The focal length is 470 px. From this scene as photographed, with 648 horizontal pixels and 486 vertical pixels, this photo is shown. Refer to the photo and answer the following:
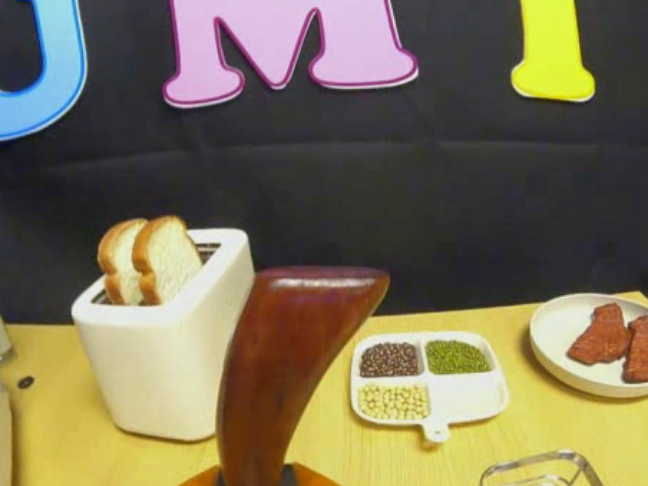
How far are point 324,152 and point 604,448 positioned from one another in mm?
536

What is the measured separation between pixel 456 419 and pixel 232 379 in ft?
1.186

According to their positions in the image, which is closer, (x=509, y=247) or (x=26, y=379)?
(x=26, y=379)

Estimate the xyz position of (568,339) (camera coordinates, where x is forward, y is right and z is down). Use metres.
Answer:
(0.492, 0.301, 0.125)

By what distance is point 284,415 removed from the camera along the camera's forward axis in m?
0.090

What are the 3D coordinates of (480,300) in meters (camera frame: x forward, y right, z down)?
(0.725, 0.261, 0.103)

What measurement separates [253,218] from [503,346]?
1.310 ft

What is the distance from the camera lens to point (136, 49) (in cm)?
56.8

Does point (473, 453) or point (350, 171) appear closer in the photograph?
point (473, 453)

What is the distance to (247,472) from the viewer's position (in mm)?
94

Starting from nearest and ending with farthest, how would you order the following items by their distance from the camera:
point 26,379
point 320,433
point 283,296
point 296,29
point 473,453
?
point 283,296, point 473,453, point 320,433, point 26,379, point 296,29

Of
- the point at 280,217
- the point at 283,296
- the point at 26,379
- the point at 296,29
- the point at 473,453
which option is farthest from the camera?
the point at 280,217

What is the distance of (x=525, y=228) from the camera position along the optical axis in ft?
2.248

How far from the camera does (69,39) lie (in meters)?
0.545

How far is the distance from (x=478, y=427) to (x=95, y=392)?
0.420 meters

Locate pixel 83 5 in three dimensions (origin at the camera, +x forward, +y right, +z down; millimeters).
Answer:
(531, -335, -412)

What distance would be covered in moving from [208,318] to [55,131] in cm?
46.7

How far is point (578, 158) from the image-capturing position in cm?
64.7

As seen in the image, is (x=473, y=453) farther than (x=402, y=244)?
No

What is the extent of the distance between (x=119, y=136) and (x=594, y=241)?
78.6 centimetres

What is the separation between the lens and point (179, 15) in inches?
21.83

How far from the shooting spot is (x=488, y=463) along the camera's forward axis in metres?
0.336

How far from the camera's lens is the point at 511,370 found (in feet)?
1.505
